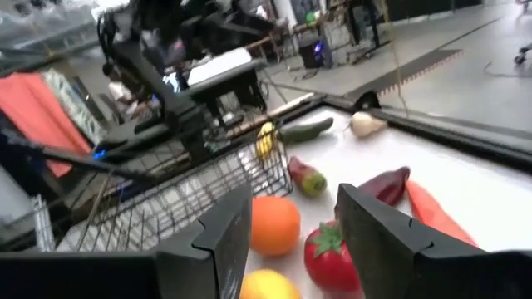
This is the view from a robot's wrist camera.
> From the camera's spot, on which side of the carrot at (x=429, y=213) should I tell someone to look for the tomato at (x=331, y=270), right or left?
left
> Is the pixel column number of the carrot at (x=429, y=213) higher than that of the image's centre column?
yes
